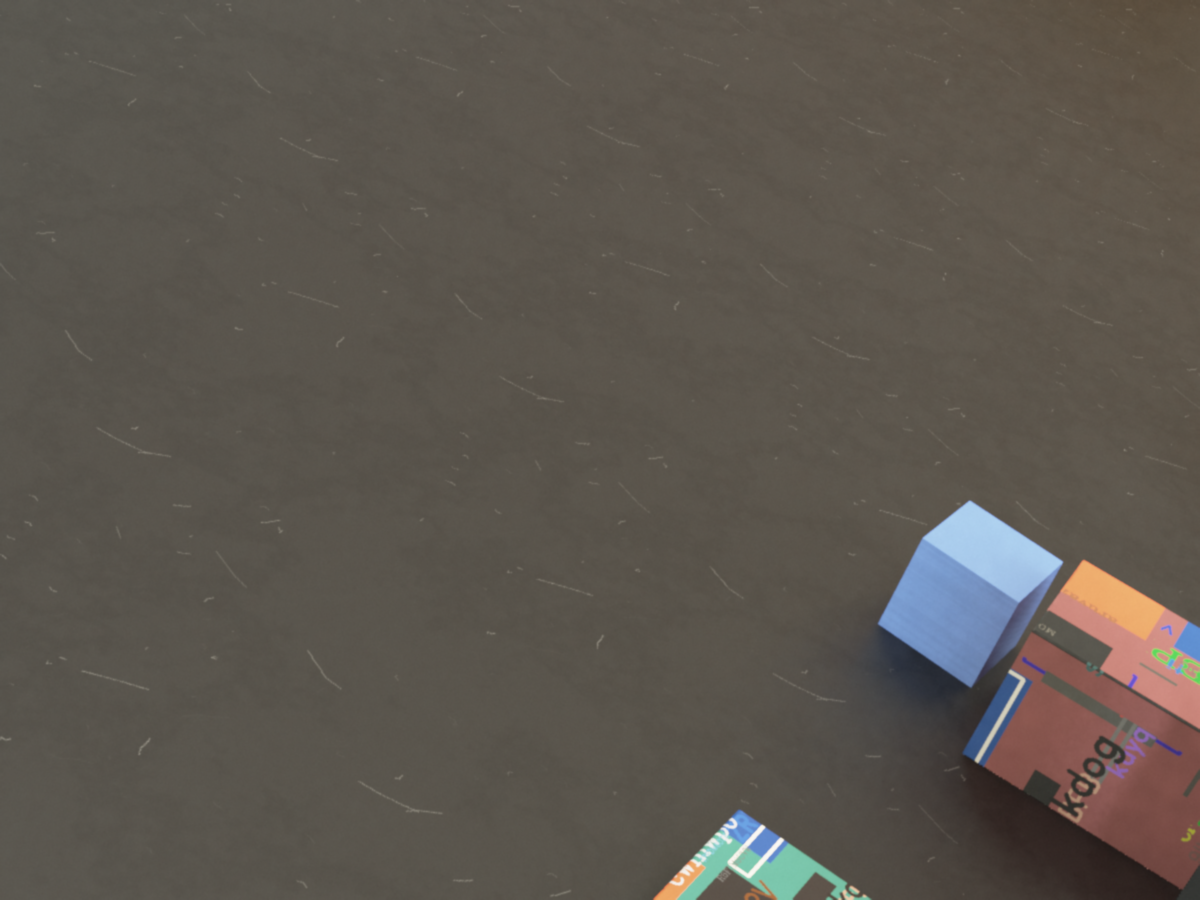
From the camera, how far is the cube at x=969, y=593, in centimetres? 101.7
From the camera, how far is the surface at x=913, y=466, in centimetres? 117.5
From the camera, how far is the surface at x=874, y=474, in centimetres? 115.5
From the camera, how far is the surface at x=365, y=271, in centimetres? 115.0
